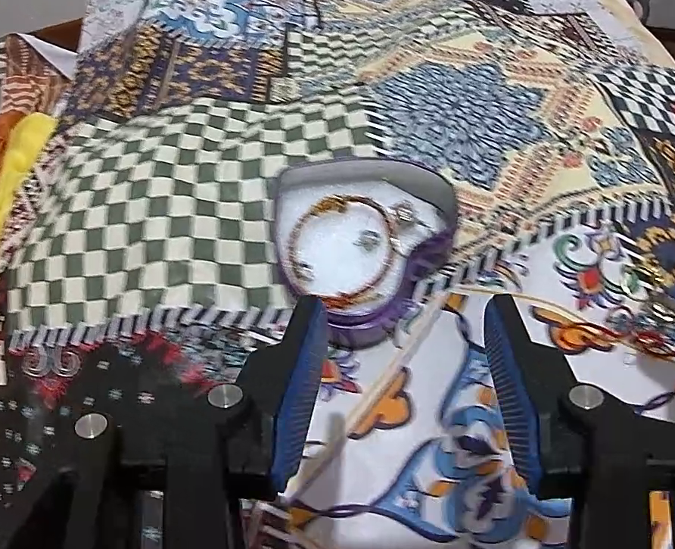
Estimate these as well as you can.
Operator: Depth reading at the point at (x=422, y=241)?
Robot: 22.1 cm
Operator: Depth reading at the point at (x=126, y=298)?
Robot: 24.1 cm
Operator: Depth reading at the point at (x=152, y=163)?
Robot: 27.7 cm
